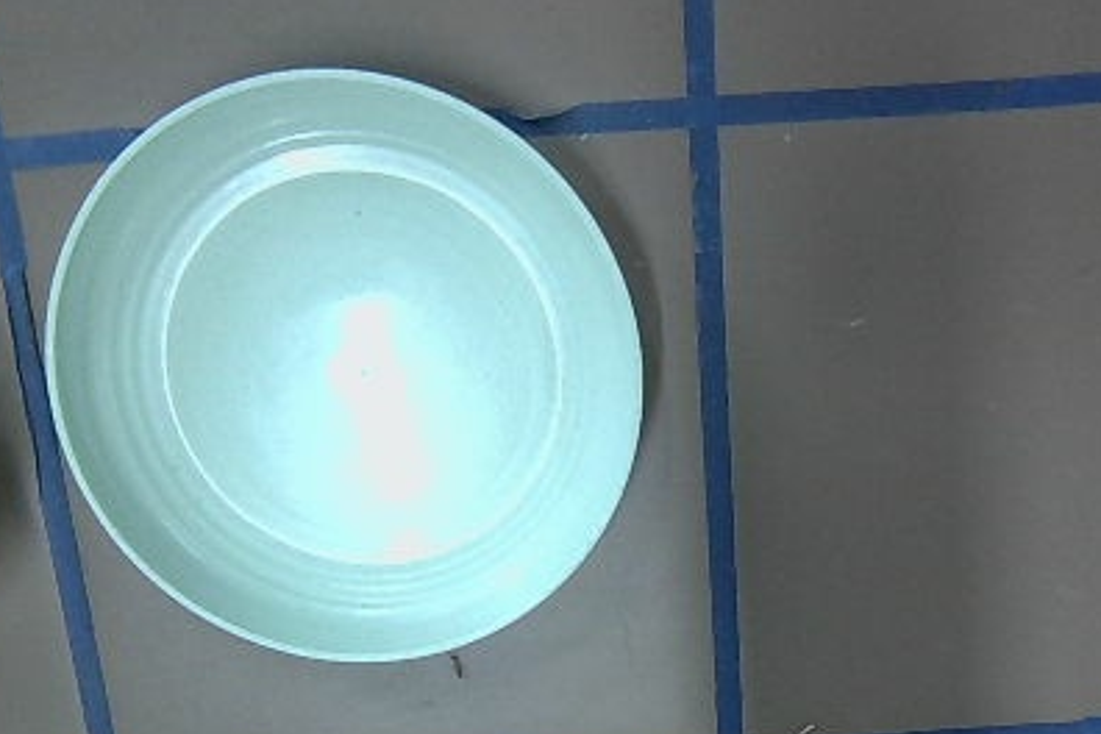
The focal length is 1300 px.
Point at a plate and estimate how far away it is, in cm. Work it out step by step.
Pixel: (343, 348)
Edge pixels: (48, 365), (640, 365)
Size in pixels = 640 - 48 = 592 px
Physical size ≈ 19.6 cm
Depth = focal length × physical size / size in pixels = 1300 × 19.6 / 592 = 43.0 cm
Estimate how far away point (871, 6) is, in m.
0.428
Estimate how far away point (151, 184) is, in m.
0.418
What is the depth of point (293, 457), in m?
0.458
